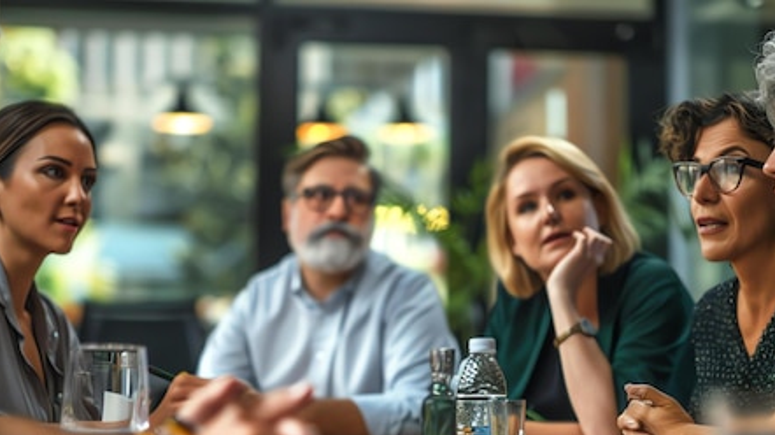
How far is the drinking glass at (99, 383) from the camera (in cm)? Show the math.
Edges: (109, 343), (109, 433)
True size: about 14.0 cm
Size in the image = 433 - 343 = 90 px
Focal length: about 1300 px
Depth = focal length * true size / size in the image = 1300 * 14.0 / 90 = 202.2 cm
